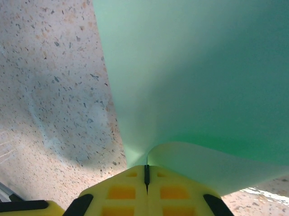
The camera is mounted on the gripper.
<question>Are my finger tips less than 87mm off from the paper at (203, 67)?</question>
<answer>Yes</answer>
